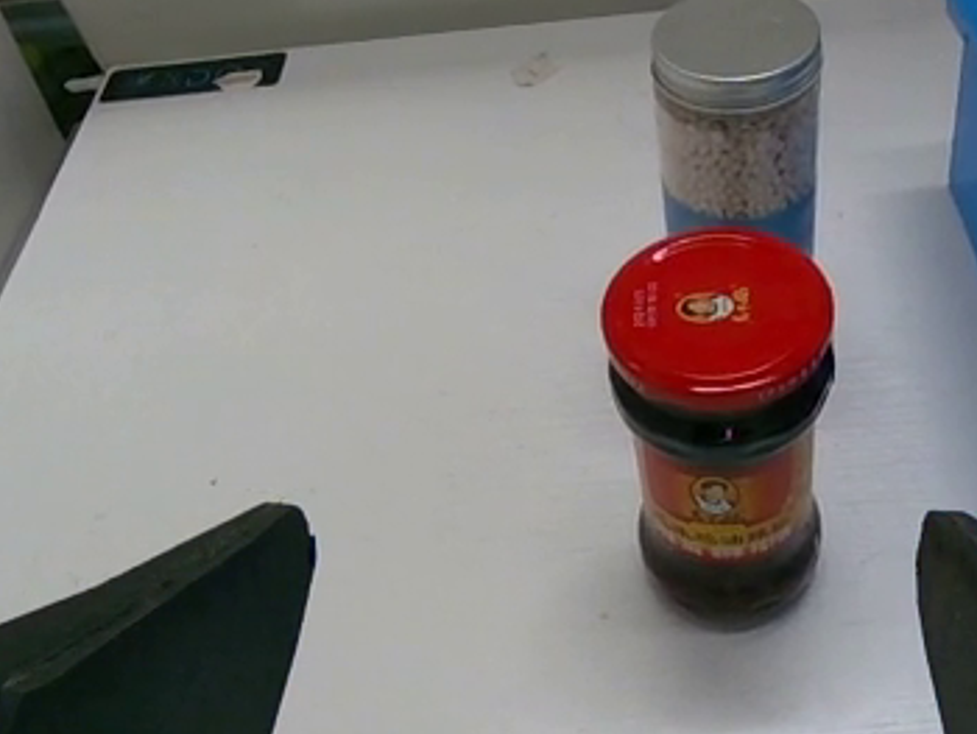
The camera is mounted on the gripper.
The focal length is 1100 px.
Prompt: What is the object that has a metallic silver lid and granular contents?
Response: It is a clear cylindrical container filled with coarse, pale granules.

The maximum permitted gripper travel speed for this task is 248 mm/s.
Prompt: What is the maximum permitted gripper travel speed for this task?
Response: The maximum permitted gripper travel speed is 248 mm/s.

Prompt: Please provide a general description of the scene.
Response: Two containers stand one behind the other on a pale, flat surface, the nearer being a glass jar of dark contents and the farther a clear cylinder of coarse granules. Two dark gripper fingers extend into view from the lower left and lower right. Part of another object is visible at the right edge, and a dark label is affixed near the upper left of the surface.

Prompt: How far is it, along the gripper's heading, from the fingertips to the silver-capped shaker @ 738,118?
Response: 22.5 cm

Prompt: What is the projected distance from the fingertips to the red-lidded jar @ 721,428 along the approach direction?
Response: 10.8 cm

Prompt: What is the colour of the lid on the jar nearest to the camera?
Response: The lid of the nearest jar is red.

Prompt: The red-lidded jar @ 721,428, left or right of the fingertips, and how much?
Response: right 2.6 cm

